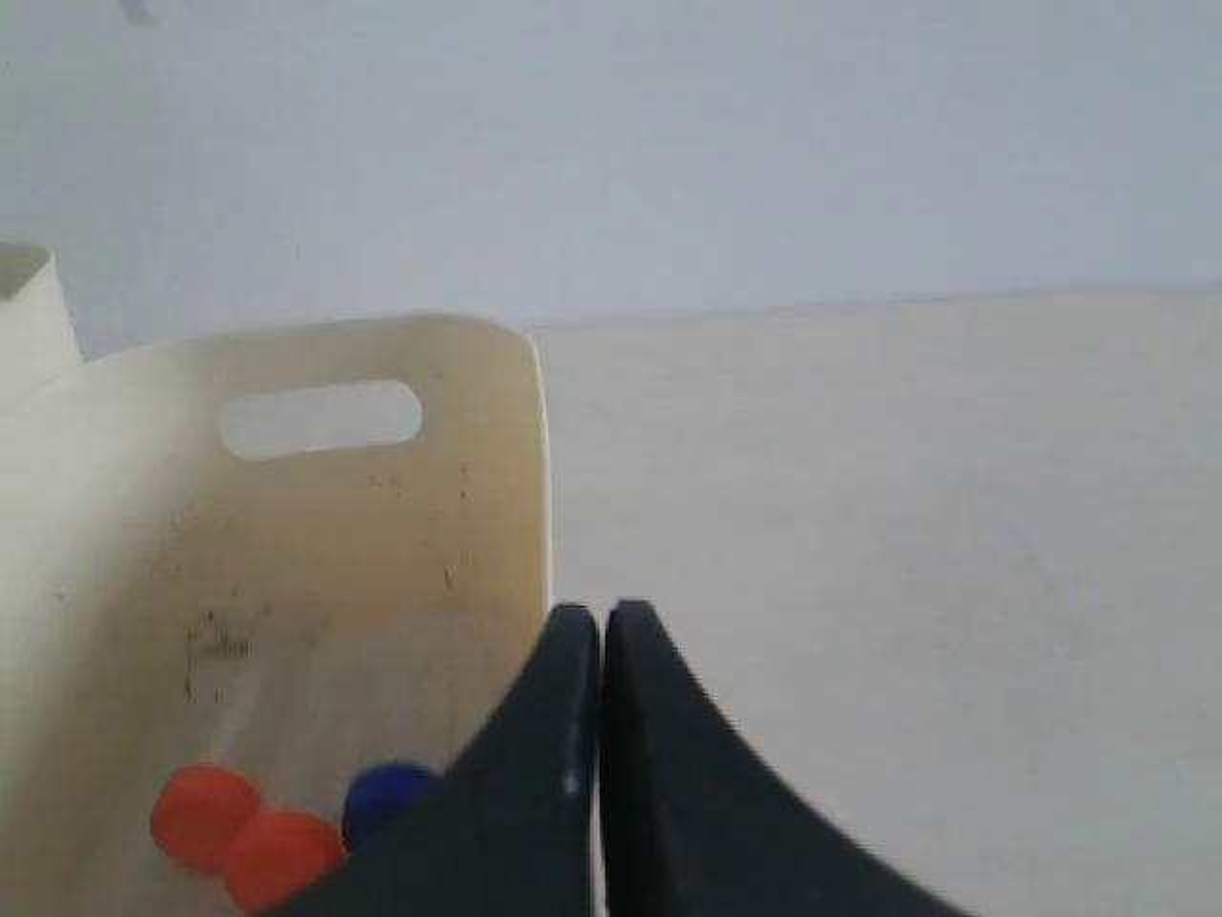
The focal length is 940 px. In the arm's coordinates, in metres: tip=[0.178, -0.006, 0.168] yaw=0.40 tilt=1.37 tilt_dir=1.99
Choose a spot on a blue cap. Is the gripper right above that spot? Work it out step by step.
Blue cap: at (386, 799)
Where the gripper would land: below the picture
Error right in the picture: about -0.086 m
Error up in the picture: about 0.106 m
Picture right, in the arm's axes = (cos(yaw), sin(yaw)) = (cos(0.40), sin(0.40)) = (0.921, 0.389)
Picture up, in the arm's axes = (-sin(yaw), cos(yaw)) = (-0.389, 0.921)
Move = error right * picture right + error up * picture up = -0.086 * (0.921, 0.389) + 0.106 * (-0.389, 0.921) = (-0.120, 0.064) m
Target = tip + move = (0.178, -0.006) + (-0.120, 0.064) = (0.058, 0.058) m
Length of the move = sqrt((-0.120)^2 + 0.064^2) = 0.136 m
Lined up (within 0.02 m)? 0.136 >= 0.02, so no
